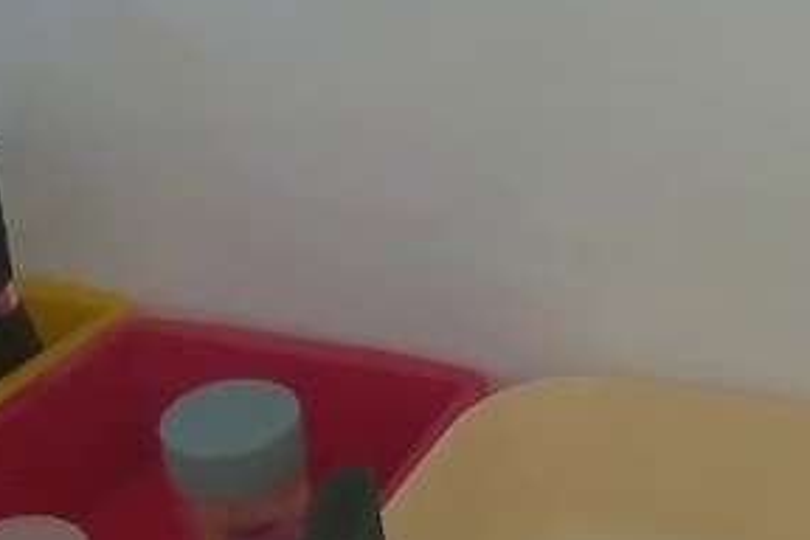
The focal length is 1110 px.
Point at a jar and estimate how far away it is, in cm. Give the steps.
Pixel: (232, 434)
Opposite edges: (181, 501), (305, 476)
Size in pixels = sqrt((305 - 181)**2 + (501 - 476)**2) = 126 px
Real size ~ 4.3 cm
Depth = focal length * real size / size in pixels = 1110 * 4.3 / 126 = 37.9 cm
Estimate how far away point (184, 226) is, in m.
0.489
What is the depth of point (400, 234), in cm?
45.3
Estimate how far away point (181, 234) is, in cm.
49.2
